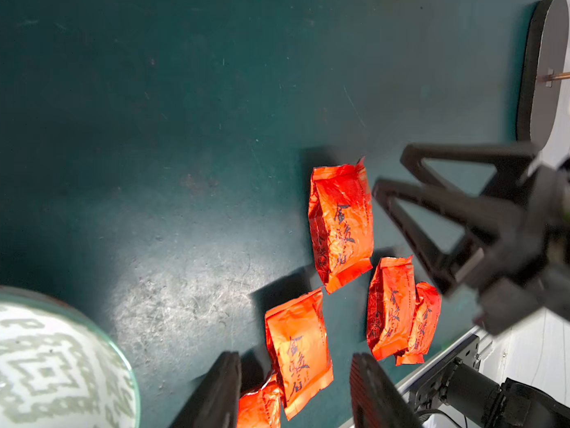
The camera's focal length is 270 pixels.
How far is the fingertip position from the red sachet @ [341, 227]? Looks like 118 mm.
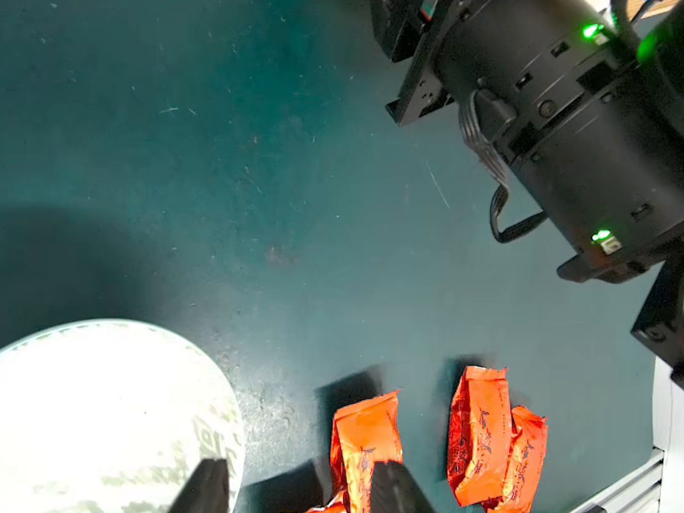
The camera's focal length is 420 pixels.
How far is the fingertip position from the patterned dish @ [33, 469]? Looks like 142 mm.
